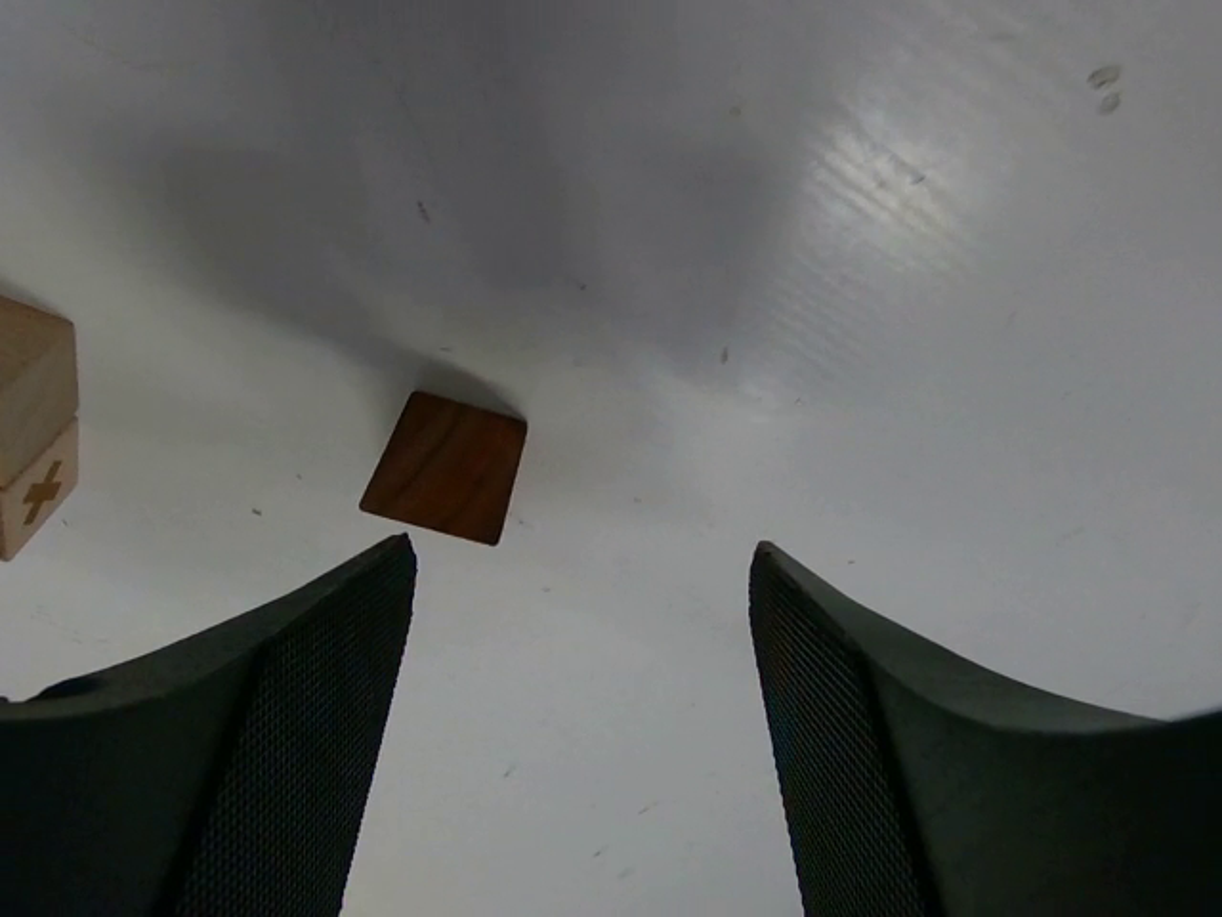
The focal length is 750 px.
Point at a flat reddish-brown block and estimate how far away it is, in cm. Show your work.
Position in the image: (443, 467)
Edges: (384, 449), (513, 484)
Apparent size = sqrt((513 - 384)**2 + (484 - 449)**2) = 134 px
Actual size ~ 3.0 cm
Distance = focal length * actual size / apparent size = 750 * 3.0 / 134 = 16.8 cm
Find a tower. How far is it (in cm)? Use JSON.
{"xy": [29, 392], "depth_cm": 16.8}
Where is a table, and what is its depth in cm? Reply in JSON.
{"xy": [860, 287], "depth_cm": 15.8}
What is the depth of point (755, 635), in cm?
14.4
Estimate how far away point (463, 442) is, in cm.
17.5
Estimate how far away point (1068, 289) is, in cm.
15.6
